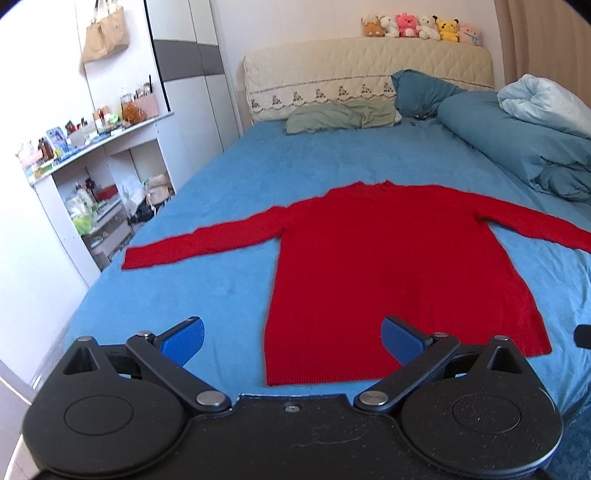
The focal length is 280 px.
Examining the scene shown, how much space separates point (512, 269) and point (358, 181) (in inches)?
18.52

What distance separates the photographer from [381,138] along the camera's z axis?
110.5 centimetres

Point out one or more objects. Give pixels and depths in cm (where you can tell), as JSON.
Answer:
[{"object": "red long-sleeved sweater", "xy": [384, 266], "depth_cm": 43.5}, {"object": "blue bed sheet", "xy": [207, 295], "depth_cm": 45.2}, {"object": "padded headboard", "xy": [366, 74], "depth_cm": 144.1}, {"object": "rolled blue duvet", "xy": [525, 140]}]

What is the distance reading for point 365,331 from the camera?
343 mm

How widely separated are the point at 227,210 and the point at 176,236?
16.0 centimetres

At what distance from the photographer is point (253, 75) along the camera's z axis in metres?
1.56

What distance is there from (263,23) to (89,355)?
2138 mm

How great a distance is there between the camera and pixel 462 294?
35.4 cm

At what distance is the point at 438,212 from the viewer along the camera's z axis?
1.780 ft

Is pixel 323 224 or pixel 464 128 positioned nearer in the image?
pixel 323 224

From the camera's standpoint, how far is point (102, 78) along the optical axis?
2.911 ft

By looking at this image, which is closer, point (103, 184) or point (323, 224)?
point (323, 224)

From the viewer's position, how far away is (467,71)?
1242 mm

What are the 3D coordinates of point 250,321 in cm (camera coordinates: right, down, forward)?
(-6.5, 10.0, 39.4)

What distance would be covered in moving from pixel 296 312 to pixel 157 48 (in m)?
1.31

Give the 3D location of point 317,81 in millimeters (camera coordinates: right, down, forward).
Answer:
(144, -1129, 1518)

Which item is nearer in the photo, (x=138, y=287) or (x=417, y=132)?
(x=138, y=287)

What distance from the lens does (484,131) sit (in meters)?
0.75
